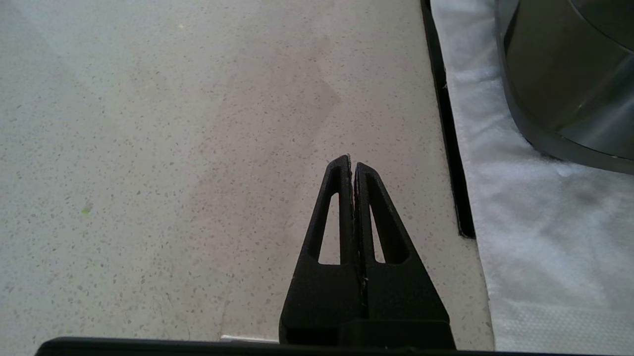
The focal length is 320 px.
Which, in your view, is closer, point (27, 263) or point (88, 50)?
point (27, 263)

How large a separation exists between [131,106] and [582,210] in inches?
19.43

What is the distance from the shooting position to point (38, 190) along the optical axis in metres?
0.317

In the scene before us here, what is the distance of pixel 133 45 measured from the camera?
0.431 meters

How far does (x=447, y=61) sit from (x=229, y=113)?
28.5 cm

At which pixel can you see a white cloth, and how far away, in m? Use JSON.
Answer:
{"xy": [534, 222], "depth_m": 0.306}

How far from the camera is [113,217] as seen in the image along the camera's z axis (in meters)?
0.305

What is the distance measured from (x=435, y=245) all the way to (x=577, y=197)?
0.510 ft

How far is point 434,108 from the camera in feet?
1.285

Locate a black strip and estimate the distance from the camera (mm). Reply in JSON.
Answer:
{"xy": [448, 138], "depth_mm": 362}

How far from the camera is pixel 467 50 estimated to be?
16.70 inches

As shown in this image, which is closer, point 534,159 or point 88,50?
point 534,159

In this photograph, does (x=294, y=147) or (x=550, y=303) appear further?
(x=294, y=147)

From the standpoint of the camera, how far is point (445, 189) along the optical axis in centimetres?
33.1

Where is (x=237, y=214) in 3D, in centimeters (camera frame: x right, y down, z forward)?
(-7.7, 3.1, 30.9)

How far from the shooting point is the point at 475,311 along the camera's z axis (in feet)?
0.888

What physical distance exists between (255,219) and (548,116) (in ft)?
0.924

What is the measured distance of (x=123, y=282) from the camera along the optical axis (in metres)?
0.275

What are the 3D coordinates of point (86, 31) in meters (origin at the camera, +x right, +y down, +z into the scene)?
(-0.322, -0.209, 0.443)
